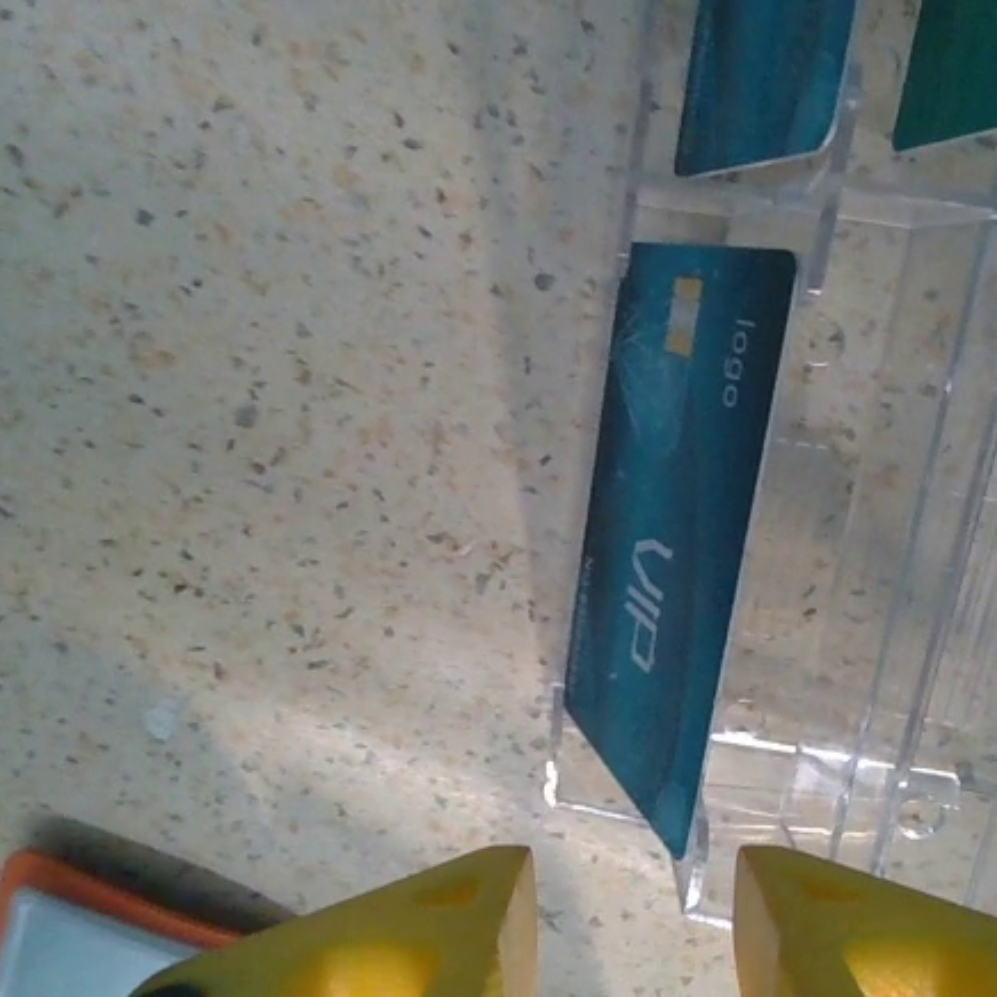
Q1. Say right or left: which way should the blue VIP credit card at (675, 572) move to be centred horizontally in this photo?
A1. left

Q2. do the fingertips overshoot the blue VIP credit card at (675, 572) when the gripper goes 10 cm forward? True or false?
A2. true

